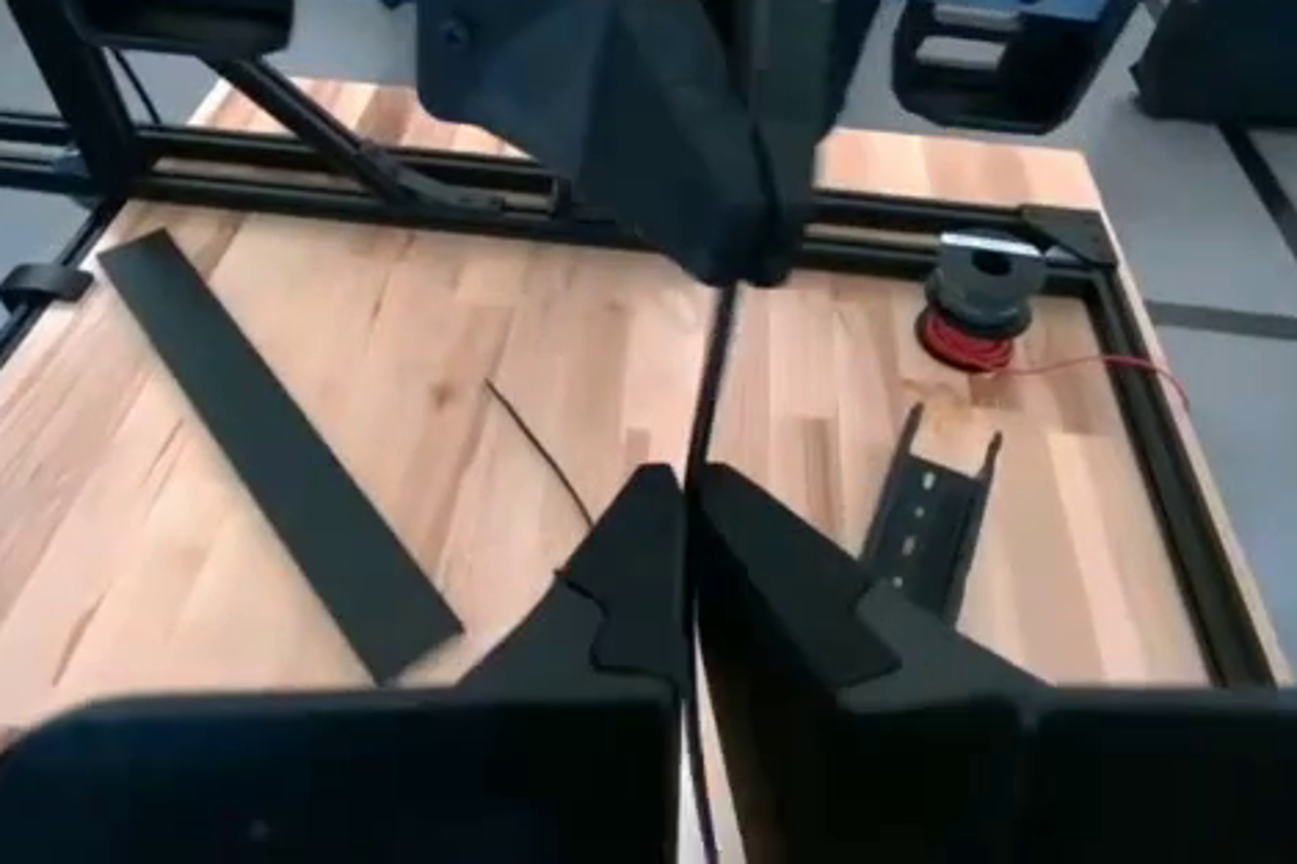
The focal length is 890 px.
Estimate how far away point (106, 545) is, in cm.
48.5
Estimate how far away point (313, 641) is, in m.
0.45
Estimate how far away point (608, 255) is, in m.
0.65
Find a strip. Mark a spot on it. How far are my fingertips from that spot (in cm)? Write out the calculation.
Where the fingertips would meet: pixel (699, 512), depth ~ 10.9 cm
Strip: pixel (368, 578), depth ~ 47.6 cm
Forward = object depth - fingertip depth = 47.6 - 10.9 = 36.7 cm
Right of the fingertips ~ -14.1 cm
Down from the fingertips ~ 9.8 cm
Total distance = sqrt(forward**2 + right**2 + down**2) = sqrt(36.7**2 + (-14.1)**2 + 9.8**2) = 40.5 cm
